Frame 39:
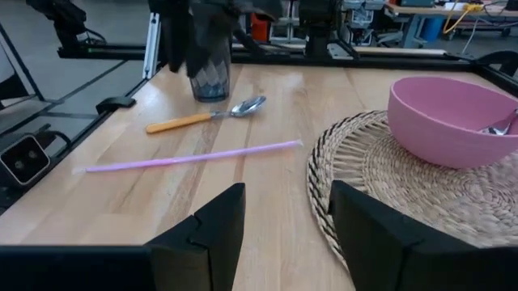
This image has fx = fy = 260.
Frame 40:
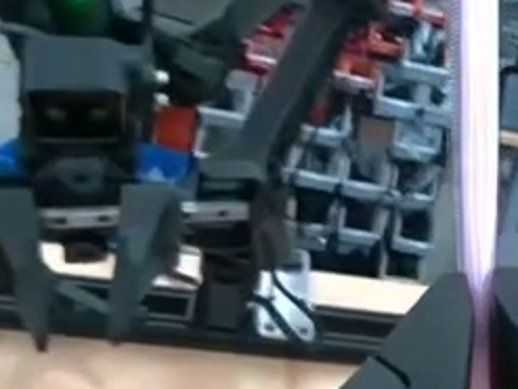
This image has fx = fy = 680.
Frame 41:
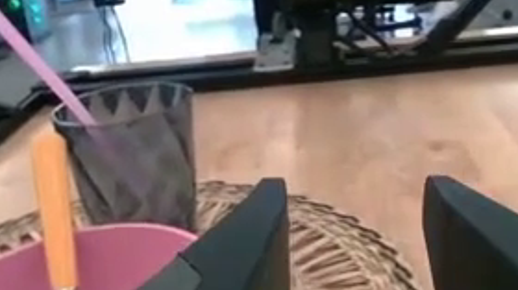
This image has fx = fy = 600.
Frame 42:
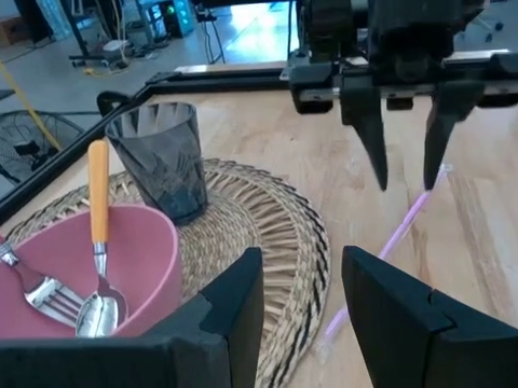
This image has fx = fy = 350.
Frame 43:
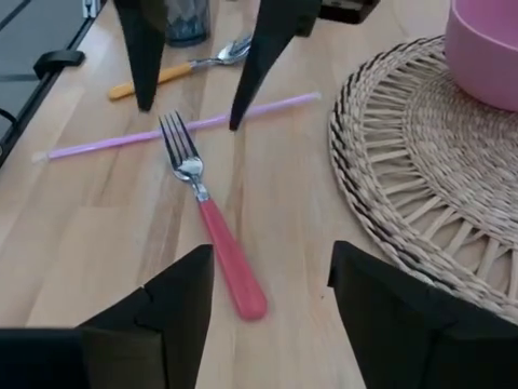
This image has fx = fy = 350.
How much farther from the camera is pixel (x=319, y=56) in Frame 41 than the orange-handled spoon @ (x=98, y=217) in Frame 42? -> 45.8 cm
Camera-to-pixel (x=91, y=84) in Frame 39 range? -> ~253.4 cm
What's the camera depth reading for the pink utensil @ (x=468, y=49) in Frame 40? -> ~9.8 cm
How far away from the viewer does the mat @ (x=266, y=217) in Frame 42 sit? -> ~38.4 cm
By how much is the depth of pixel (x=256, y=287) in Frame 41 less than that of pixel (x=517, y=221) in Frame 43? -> 18.6 cm
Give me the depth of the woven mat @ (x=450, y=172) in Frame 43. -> ~28.9 cm
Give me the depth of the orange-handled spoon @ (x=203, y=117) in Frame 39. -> ~40.9 cm
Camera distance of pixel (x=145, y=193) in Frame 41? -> ~37.8 cm
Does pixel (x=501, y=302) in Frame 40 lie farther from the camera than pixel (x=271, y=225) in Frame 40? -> no
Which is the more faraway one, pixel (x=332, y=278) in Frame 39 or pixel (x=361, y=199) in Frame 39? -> pixel (x=332, y=278) in Frame 39
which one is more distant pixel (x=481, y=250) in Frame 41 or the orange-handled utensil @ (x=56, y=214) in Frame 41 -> the orange-handled utensil @ (x=56, y=214) in Frame 41
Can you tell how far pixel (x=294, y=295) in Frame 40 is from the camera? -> ~63.5 cm
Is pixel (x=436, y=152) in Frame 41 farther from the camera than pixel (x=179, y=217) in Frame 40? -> yes
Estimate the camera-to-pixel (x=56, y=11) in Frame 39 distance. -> ~58.7 cm
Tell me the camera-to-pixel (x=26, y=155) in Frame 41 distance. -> ~64.9 cm
